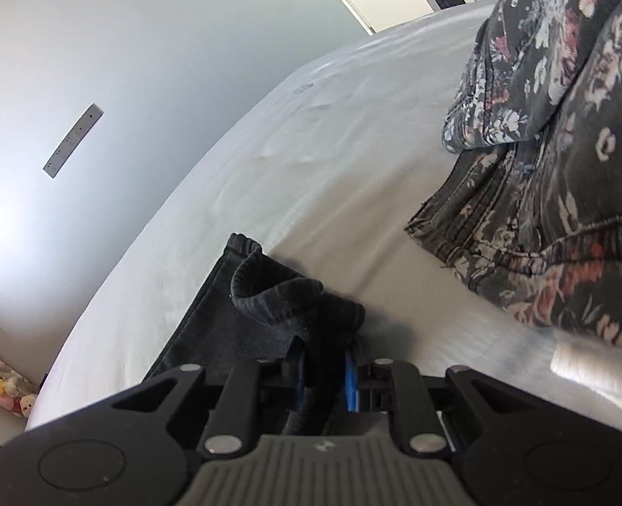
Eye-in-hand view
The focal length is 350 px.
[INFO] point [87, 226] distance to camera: 155.6 cm
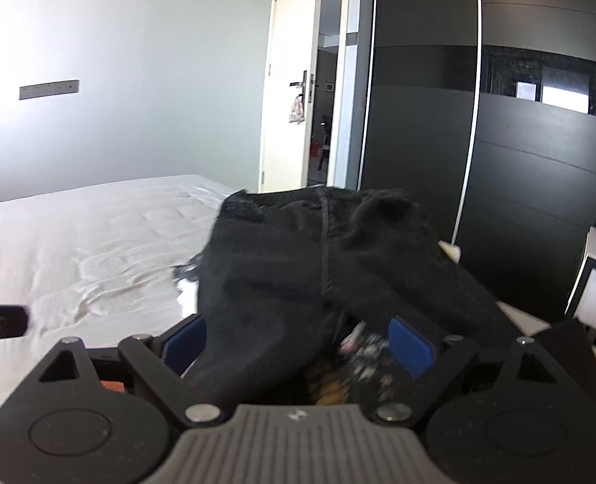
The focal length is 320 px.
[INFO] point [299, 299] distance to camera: 31.1 cm
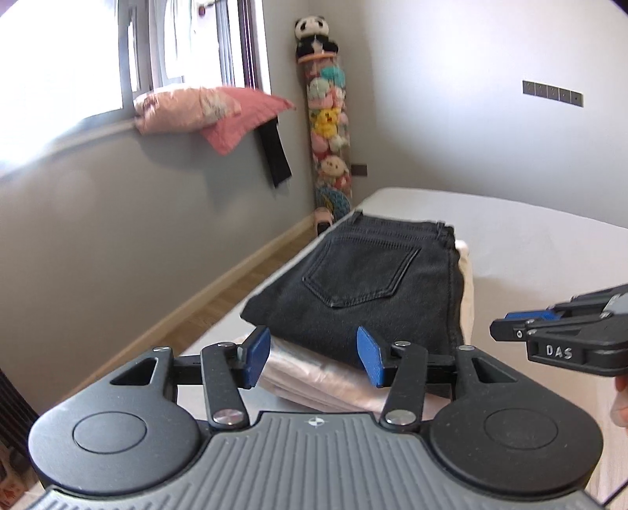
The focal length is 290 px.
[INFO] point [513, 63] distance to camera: 110.8 cm
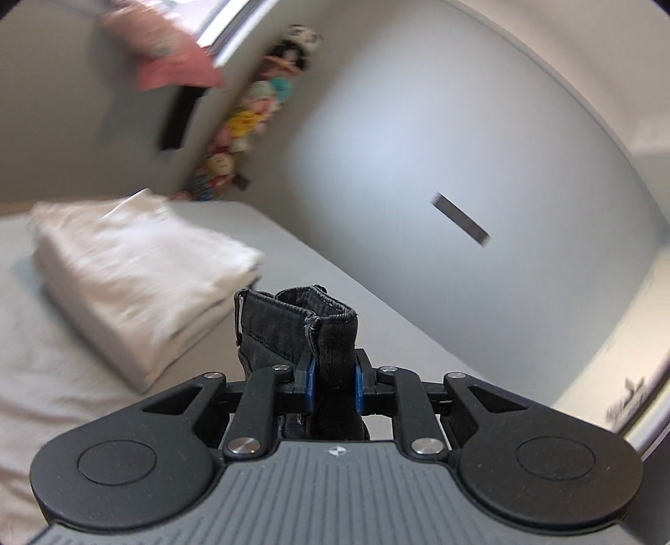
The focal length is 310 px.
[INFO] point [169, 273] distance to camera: 39.1 cm
